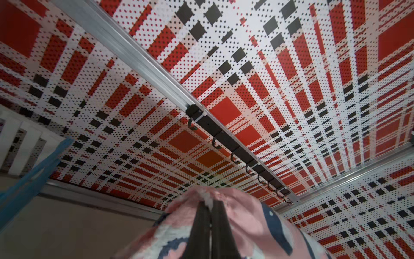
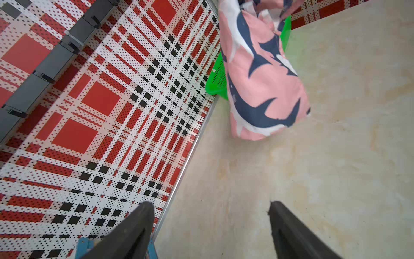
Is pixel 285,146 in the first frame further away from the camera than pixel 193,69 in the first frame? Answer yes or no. Yes.
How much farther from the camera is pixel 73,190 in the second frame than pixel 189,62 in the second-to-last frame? 5.1 in.
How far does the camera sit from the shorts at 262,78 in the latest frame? 9.2 in.
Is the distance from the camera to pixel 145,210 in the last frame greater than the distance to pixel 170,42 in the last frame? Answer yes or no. No.
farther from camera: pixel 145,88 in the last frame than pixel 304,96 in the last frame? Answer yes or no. Yes.
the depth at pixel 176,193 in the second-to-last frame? 23.4 in.
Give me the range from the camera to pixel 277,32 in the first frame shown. 10.2 in.
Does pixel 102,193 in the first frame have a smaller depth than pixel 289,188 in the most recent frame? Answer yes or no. No.
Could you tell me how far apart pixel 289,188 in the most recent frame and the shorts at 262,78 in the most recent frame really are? 9.0 in.
